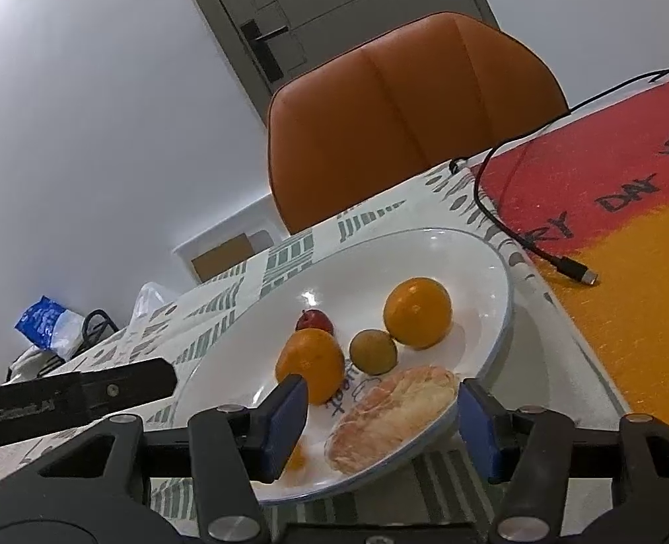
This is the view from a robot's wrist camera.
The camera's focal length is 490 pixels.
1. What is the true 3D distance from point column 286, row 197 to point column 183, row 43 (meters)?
1.2 metres.
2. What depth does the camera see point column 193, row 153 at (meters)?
1.7 metres.
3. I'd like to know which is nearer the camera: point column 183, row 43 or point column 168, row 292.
Point column 183, row 43.
